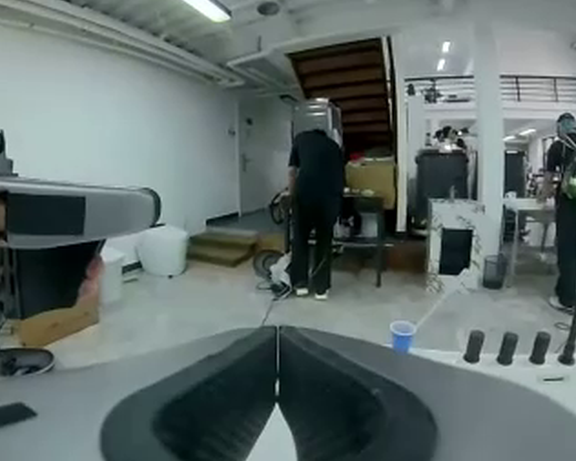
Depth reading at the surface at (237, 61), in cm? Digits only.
301
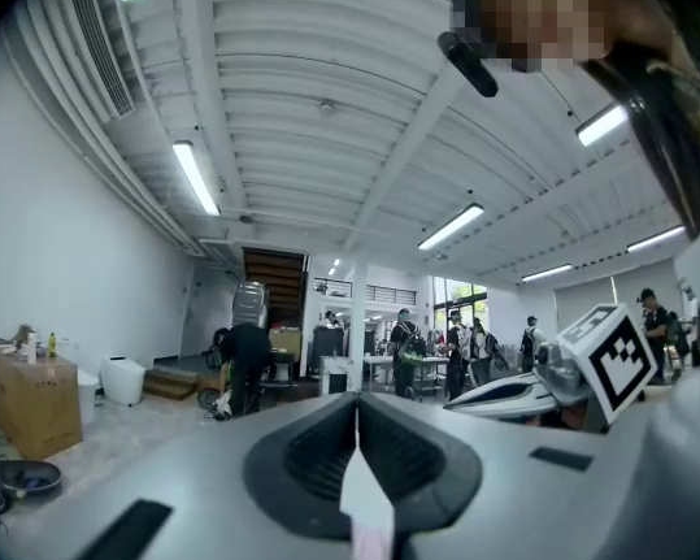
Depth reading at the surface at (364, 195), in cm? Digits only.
236
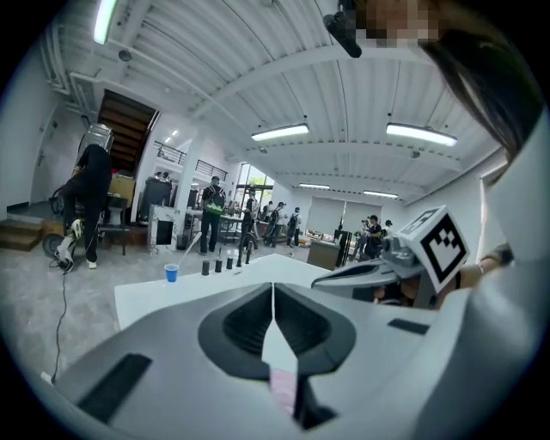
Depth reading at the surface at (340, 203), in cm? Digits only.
427
